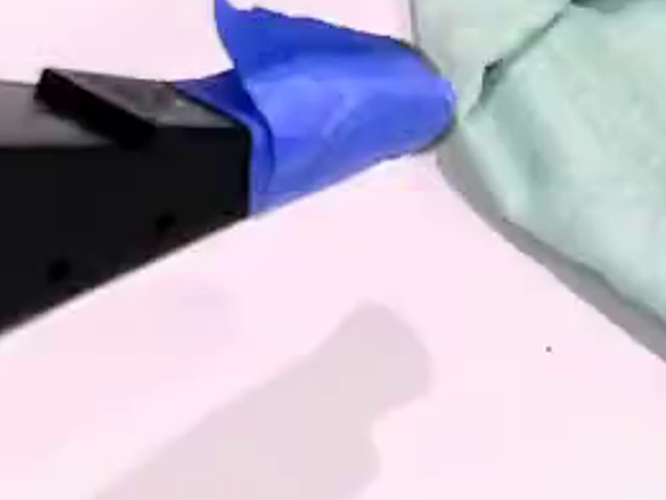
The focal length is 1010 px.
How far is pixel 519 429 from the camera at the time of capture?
20.6cm

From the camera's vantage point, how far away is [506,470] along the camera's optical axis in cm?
20.2

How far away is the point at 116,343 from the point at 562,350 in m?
0.097

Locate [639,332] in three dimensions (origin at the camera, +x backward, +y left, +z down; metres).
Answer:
(-0.214, -0.066, 0.018)

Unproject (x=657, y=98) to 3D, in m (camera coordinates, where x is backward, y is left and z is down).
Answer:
(-0.243, -0.081, -0.038)

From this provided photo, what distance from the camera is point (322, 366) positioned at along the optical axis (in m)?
0.223

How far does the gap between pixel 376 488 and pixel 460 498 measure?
1.7cm

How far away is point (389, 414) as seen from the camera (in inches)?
8.40

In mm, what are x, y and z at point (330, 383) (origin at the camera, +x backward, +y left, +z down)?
(-220, 0, 28)

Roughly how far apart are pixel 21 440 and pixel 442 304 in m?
0.091

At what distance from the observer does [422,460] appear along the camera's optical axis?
0.678 ft

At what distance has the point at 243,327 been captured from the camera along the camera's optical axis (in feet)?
0.761

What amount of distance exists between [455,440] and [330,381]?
3.0cm

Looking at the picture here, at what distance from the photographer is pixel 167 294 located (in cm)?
23.9

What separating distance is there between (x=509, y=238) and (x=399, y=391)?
0.148 ft

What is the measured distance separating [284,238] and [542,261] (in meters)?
0.061

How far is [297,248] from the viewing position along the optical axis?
0.241m

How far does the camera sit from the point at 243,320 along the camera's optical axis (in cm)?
23.3
